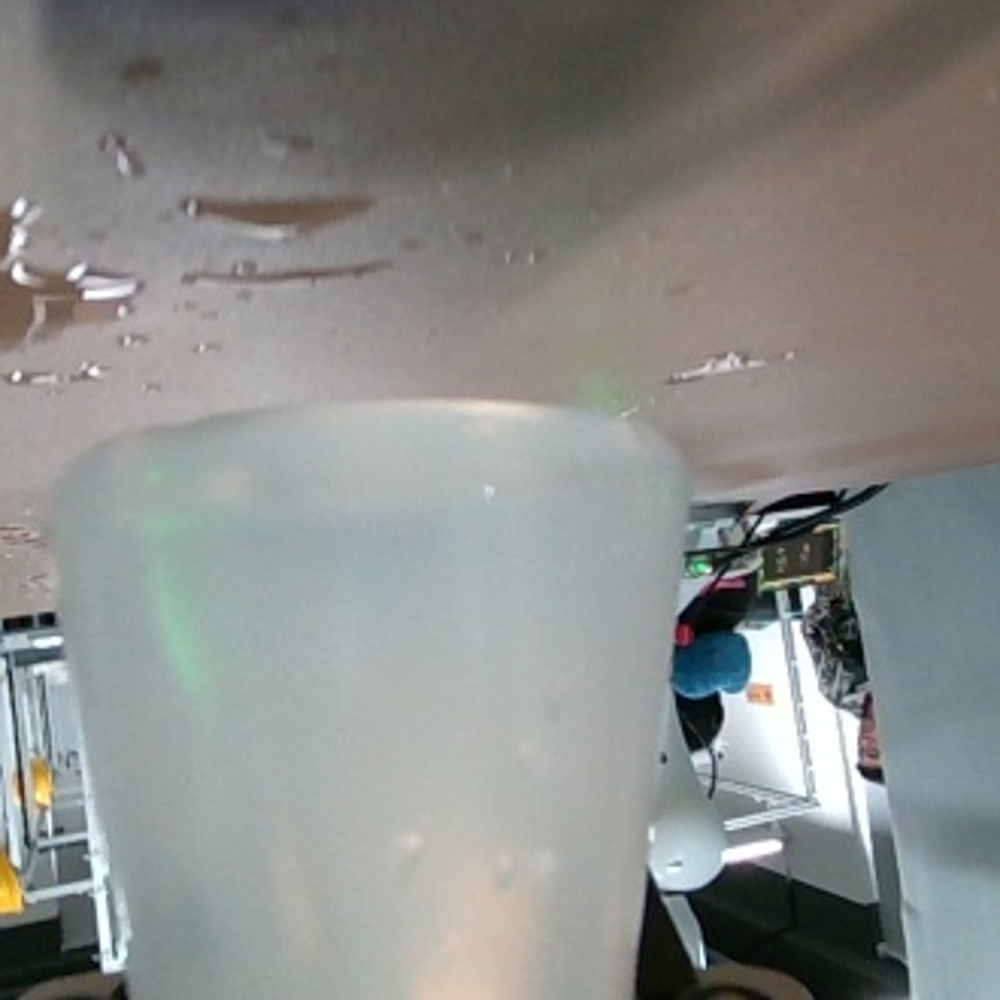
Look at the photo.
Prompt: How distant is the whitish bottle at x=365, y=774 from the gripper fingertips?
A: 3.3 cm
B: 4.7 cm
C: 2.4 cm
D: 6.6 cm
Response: D

